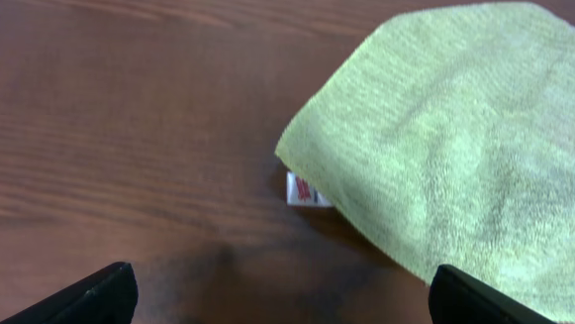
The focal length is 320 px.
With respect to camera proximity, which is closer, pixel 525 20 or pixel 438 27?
pixel 438 27

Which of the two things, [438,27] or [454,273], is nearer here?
[454,273]

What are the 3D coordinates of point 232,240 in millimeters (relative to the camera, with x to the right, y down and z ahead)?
(-32, 45, 184)

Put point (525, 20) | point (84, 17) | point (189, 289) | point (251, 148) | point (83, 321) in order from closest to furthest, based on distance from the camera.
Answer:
point (83, 321) → point (189, 289) → point (251, 148) → point (84, 17) → point (525, 20)

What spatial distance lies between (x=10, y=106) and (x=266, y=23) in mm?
202

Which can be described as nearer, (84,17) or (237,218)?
(237,218)

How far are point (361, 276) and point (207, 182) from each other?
4.22 inches

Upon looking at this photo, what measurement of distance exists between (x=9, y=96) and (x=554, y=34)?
46.9cm

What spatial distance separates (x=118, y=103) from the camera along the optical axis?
0.22 m

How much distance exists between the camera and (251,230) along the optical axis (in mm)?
188

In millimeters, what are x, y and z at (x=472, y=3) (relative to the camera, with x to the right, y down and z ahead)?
(188, -161, 331)

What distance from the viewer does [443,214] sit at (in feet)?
0.64

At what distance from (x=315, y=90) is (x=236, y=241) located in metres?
0.13

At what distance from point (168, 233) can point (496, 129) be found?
245 mm

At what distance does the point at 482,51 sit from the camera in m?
0.29

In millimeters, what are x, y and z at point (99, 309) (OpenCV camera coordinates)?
(-46, 36, 76)

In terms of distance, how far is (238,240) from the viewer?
18.4cm

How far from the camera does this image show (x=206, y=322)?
0.16 meters

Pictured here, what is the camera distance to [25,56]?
0.23m

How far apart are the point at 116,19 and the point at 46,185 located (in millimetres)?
154

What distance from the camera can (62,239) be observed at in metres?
0.17

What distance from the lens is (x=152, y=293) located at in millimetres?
165

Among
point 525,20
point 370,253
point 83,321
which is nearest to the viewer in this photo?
point 83,321
